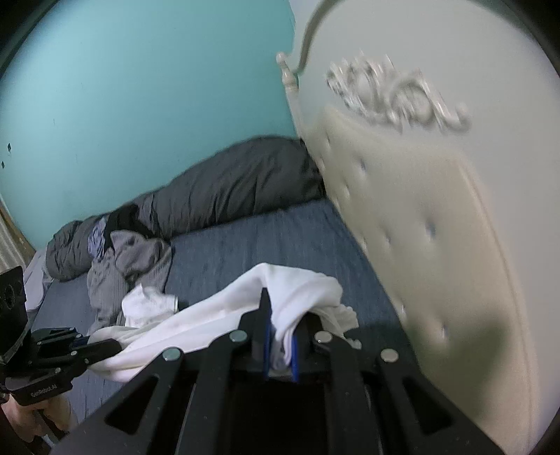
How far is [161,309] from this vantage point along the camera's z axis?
485mm

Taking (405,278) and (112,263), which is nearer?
(405,278)

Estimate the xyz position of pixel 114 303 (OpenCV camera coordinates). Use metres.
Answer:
(-0.560, 0.211, 0.551)

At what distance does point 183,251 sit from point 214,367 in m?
0.751

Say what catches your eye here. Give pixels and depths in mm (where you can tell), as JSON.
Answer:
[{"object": "dark grey duvet", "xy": [228, 182], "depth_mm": 691}, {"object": "cream tufted headboard", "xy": [420, 209], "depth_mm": 235}, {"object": "white garment", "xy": [209, 315]}]

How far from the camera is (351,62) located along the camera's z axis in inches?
10.52

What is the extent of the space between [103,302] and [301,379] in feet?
2.661

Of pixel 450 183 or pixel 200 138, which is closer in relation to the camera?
pixel 450 183

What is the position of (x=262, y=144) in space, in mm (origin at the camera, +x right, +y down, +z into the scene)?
(-67, -360, 741)

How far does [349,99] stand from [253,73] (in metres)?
0.617

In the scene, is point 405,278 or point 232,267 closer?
point 405,278

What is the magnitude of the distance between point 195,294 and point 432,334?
0.581m

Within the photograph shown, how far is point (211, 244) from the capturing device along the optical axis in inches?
28.42

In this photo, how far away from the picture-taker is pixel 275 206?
2.286ft

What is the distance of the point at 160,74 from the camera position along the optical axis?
620mm

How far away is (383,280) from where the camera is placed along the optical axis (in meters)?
0.412

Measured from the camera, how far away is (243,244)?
67.7cm

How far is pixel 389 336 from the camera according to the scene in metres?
0.335
